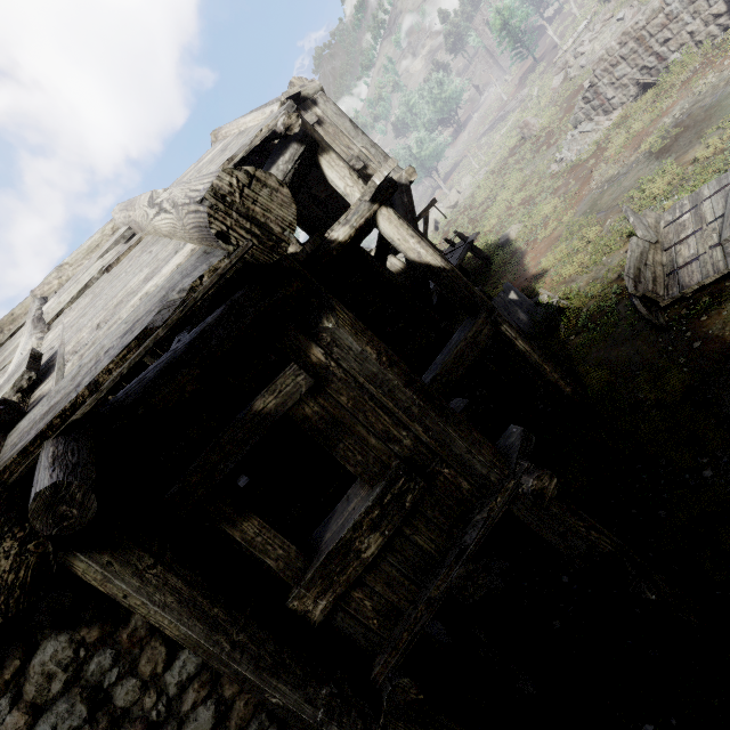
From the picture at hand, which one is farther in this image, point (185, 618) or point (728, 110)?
point (728, 110)

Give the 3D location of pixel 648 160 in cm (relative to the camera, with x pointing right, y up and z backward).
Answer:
(902, 651, -1161)

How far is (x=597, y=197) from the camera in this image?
13023mm

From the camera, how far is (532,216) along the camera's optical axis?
1664 cm

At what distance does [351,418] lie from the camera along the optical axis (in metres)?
3.03

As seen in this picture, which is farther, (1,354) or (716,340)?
(716,340)

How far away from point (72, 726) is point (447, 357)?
5.40 m

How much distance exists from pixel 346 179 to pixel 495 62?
9130 centimetres

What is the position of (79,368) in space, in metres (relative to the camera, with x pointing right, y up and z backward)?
(-1.78, -0.02, -2.28)

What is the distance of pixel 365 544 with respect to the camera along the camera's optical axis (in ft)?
9.57

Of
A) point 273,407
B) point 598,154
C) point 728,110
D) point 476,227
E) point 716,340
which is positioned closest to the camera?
point 273,407

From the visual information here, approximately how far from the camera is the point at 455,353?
5957 mm

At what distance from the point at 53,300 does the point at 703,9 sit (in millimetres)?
20561

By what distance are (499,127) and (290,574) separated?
5928 cm

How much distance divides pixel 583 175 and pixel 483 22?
247 feet

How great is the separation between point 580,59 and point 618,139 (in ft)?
45.6

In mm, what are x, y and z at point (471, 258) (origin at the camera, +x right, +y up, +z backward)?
(6592, 6592, -22562)

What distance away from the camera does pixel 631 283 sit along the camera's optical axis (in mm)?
6094

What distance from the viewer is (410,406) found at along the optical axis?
3.10m

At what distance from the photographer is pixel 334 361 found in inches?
119

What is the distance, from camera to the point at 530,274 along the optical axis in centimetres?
1370

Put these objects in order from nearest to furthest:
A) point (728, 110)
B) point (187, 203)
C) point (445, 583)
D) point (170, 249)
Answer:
1. point (187, 203)
2. point (445, 583)
3. point (170, 249)
4. point (728, 110)

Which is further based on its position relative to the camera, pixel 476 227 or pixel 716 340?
pixel 476 227
